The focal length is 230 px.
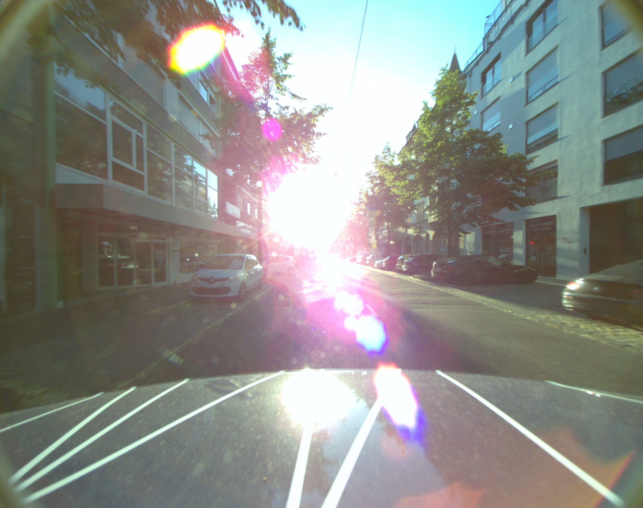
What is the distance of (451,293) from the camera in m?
9.40

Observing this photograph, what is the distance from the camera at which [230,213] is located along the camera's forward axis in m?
16.3

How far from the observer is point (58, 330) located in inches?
184

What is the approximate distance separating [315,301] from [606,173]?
13868 mm

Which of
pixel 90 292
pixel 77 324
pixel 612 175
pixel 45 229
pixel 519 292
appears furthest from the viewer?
pixel 612 175

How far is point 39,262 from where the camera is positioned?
214 inches

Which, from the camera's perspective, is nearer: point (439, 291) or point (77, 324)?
point (77, 324)

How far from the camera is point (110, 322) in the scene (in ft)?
17.4

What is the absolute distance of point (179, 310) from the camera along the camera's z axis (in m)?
6.78

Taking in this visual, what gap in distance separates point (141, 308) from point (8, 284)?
249 centimetres

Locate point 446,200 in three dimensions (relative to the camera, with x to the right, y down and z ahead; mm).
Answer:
(6758, -3082, 12379)

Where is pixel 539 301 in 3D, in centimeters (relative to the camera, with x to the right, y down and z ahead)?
(727, 151, 758)

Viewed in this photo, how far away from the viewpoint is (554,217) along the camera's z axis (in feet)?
39.6

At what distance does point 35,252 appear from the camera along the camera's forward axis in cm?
537

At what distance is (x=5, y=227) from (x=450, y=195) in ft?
48.8

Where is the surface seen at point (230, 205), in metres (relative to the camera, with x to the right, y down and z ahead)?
(-6.64, -3.67, 16.18)

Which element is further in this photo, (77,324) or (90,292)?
(90,292)

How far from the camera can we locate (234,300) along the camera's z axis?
704 centimetres

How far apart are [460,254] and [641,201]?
1120 centimetres

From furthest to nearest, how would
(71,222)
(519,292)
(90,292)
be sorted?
(519,292), (90,292), (71,222)

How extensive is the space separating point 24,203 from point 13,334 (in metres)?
2.94

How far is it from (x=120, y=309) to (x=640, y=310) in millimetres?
11569
